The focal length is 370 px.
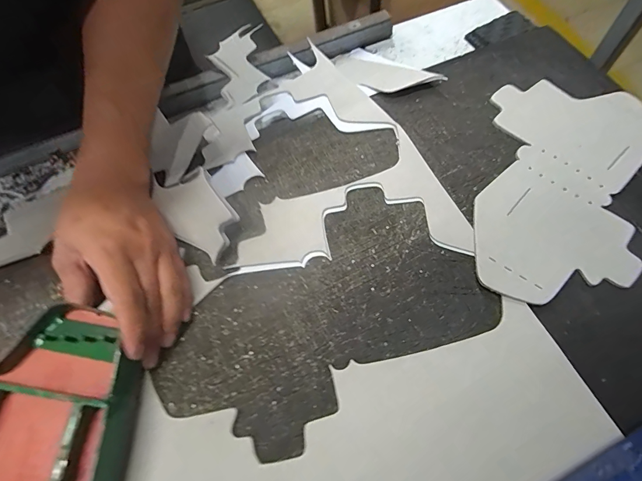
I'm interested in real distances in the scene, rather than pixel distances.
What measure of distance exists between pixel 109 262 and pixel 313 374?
0.173 m

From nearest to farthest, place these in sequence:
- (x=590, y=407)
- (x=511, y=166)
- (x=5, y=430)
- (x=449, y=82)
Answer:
1. (x=590, y=407)
2. (x=5, y=430)
3. (x=511, y=166)
4. (x=449, y=82)

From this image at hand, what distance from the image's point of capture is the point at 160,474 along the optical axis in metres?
0.281

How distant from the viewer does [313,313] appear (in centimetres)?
32.0

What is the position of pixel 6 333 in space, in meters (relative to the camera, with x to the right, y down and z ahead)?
(-0.265, 0.079, 0.345)

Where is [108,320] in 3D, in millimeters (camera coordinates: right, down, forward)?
(-167, 64, 316)

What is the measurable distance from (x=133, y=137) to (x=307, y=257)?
184 millimetres

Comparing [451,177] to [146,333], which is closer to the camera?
[146,333]

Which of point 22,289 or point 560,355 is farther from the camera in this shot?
point 22,289

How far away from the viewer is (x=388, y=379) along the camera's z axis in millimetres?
290

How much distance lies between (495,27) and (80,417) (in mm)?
607

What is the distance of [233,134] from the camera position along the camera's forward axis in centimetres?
41.5

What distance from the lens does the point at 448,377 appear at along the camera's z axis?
0.930 feet

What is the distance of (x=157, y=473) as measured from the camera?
0.925 feet

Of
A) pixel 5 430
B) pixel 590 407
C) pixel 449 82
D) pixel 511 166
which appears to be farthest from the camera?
pixel 449 82

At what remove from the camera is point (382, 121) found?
40.3cm

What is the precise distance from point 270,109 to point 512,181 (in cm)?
27.6

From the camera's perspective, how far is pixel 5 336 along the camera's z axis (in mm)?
344

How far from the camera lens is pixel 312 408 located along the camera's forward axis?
0.943 ft

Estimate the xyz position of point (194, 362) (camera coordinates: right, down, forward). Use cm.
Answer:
(-10.1, 9.9, 31.5)

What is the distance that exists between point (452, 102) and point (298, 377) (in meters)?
0.334

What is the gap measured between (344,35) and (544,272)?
385 mm

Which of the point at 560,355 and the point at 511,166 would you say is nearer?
the point at 560,355
